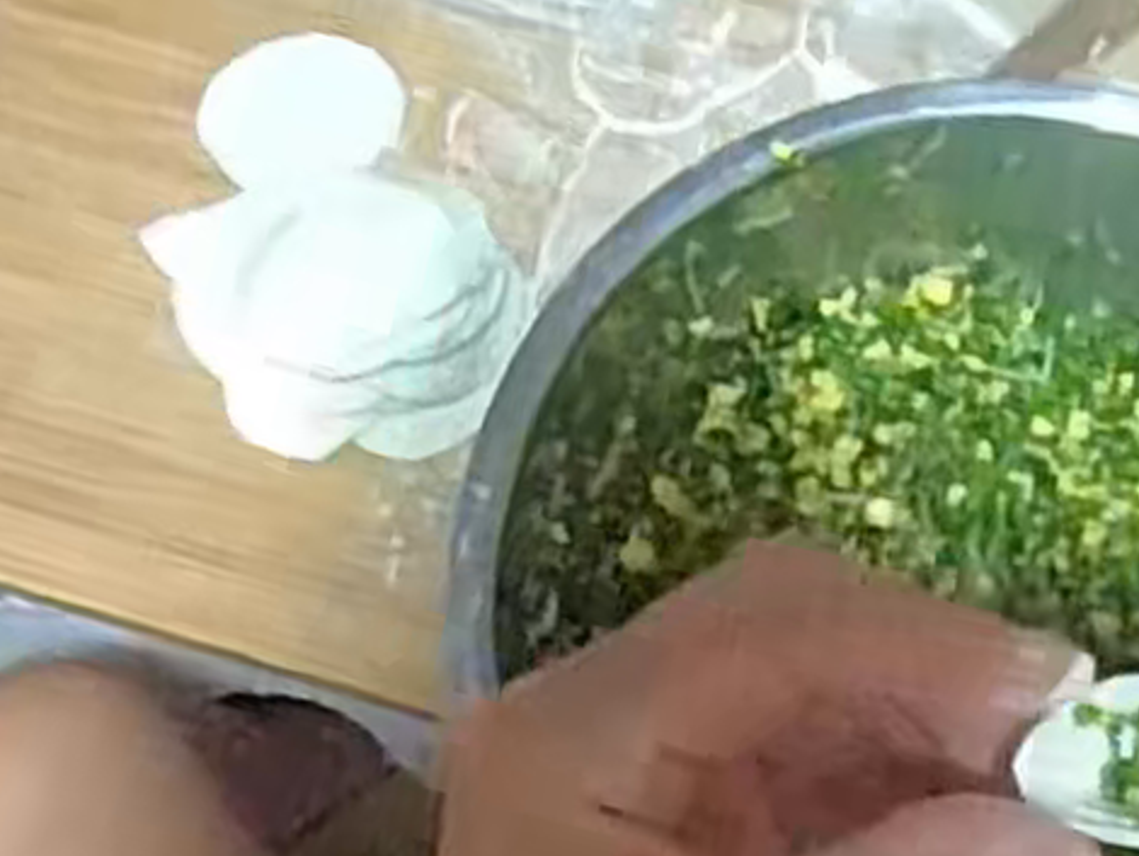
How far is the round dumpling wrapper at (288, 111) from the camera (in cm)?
53.5
